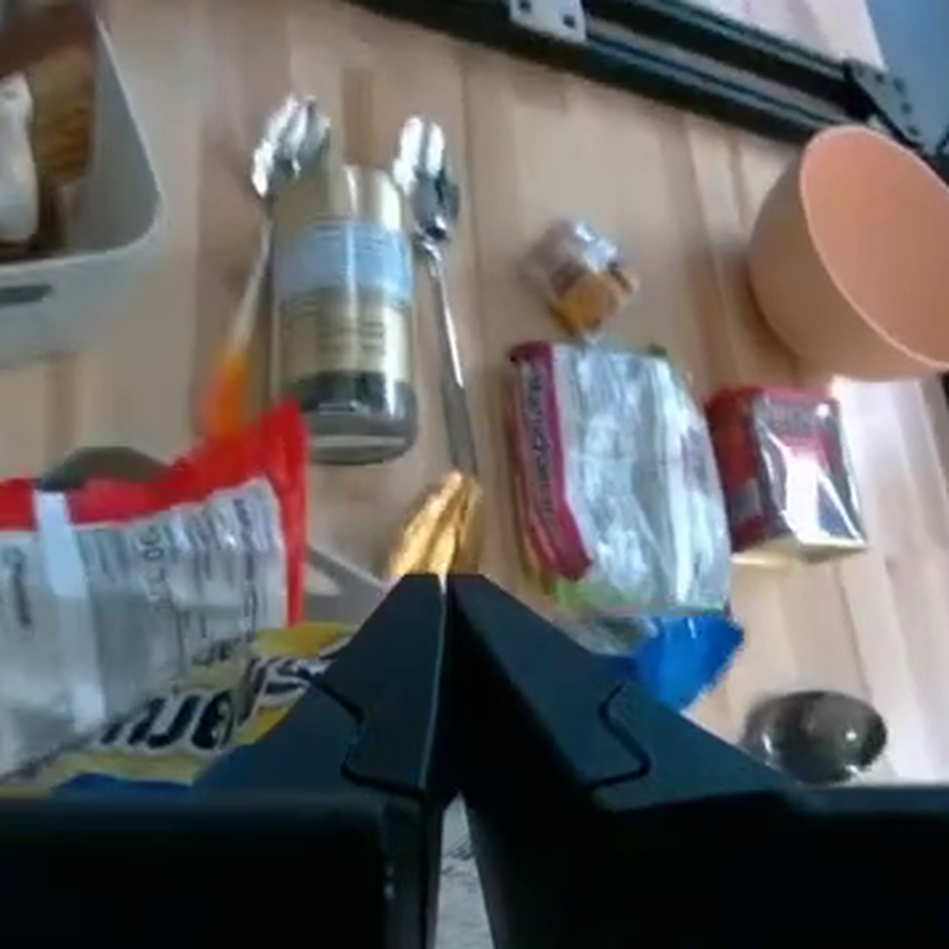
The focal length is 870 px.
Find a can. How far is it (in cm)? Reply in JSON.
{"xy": [338, 211], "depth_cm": 34.6}
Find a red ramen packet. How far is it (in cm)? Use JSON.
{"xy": [67, 594], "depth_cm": 21.0}
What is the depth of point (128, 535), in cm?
21.9
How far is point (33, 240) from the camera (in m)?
0.298
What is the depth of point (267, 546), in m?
0.237
